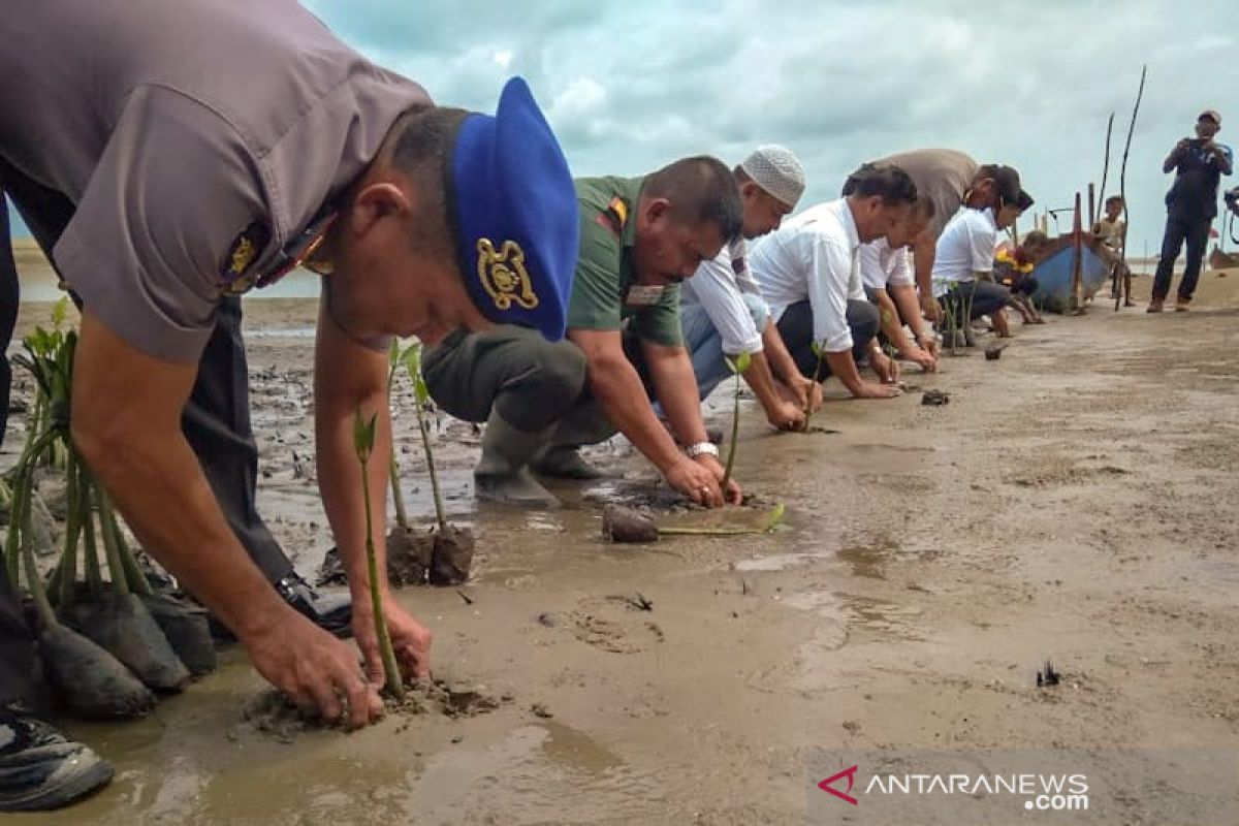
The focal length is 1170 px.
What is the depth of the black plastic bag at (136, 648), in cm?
207.2
